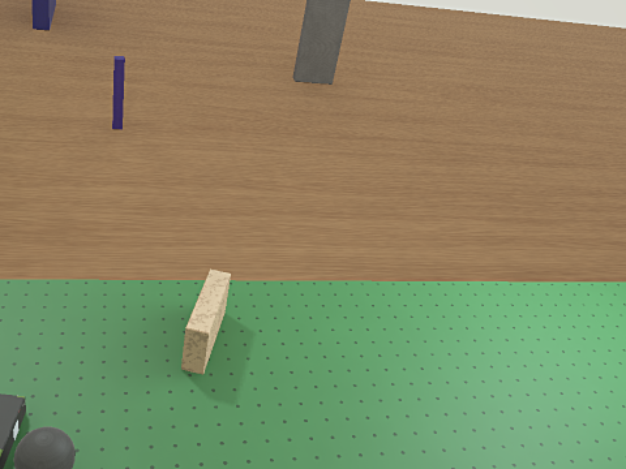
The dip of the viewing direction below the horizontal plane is 32 deg.
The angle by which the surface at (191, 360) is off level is 90 deg.
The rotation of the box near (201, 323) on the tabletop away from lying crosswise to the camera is 84 deg.
